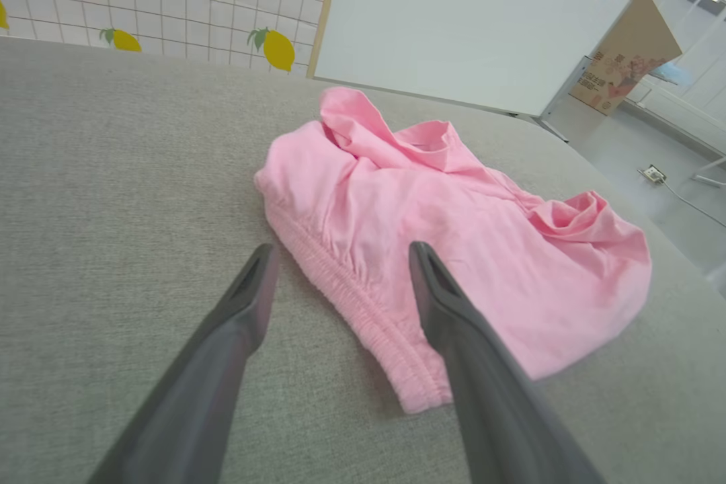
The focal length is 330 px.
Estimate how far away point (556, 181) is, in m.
0.39
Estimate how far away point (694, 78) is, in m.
2.36
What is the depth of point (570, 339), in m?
0.19
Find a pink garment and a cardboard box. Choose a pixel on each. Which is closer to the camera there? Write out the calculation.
Pink garment: at (372, 189), depth ≈ 19.2 cm
Cardboard box: at (637, 48), depth ≈ 201.0 cm
Comparison: 19.2 < 201.0
Answer: pink garment
